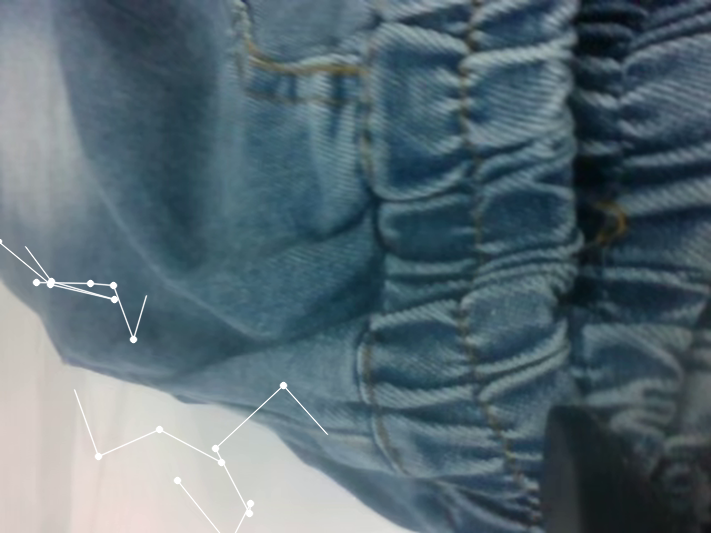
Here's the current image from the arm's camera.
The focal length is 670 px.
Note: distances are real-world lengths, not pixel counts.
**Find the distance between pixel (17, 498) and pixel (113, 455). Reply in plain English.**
The direct distance between pixel (17, 498) and pixel (113, 455) works out to 175 millimetres.

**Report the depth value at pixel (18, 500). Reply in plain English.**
Pixel (18, 500) is at a depth of 511 millimetres.

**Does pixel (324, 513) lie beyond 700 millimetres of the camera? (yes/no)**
No

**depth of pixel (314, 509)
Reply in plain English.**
Pixel (314, 509) has a depth from the camera of 269 millimetres.

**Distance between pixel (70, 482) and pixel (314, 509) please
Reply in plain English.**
Between pixel (70, 482) and pixel (314, 509), the distance is 238 millimetres.

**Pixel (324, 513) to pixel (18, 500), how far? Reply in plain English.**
The vector from pixel (324, 513) to pixel (18, 500) has a length of 352 millimetres.

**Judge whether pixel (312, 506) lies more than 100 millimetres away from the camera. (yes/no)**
Yes

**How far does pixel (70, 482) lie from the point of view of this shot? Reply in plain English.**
Pixel (70, 482) appears at a camera distance of 436 millimetres.

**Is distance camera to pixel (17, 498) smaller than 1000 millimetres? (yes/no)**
Yes

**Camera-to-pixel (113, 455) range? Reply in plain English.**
The scene depth at pixel (113, 455) is 396 millimetres.

